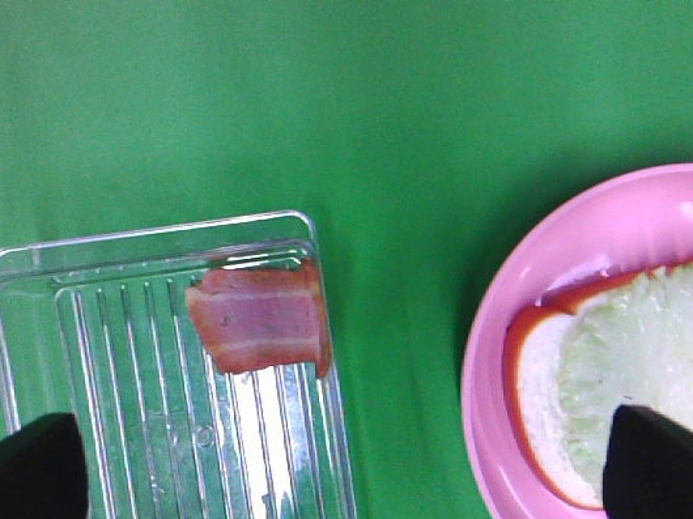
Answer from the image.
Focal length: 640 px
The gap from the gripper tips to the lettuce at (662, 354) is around 21.7 cm.
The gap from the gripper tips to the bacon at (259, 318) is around 18.6 cm.
